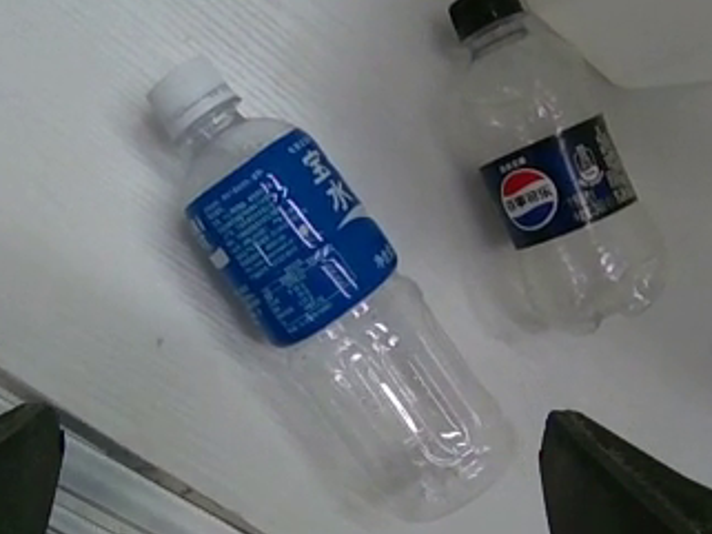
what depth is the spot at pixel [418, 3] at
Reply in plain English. From where the picture was taken, the spot at pixel [418, 3] is about 40.9cm away.
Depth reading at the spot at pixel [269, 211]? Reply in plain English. The distance between the camera and the spot at pixel [269, 211] comes out to 33.2cm.
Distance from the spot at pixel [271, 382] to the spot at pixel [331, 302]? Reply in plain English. From the spot at pixel [331, 302] to the spot at pixel [271, 382] it is 7.2cm.
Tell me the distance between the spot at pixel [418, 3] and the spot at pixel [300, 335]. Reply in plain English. The distance separating the spot at pixel [418, 3] and the spot at pixel [300, 335] is roughly 17.0cm.
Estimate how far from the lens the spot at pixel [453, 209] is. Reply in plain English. Seen from the camera, the spot at pixel [453, 209] lies at a depth of 41.3cm.
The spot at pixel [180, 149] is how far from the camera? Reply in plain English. The range from the camera to the spot at pixel [180, 149] is 38.0cm.
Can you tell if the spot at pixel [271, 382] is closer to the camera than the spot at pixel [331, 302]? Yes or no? No
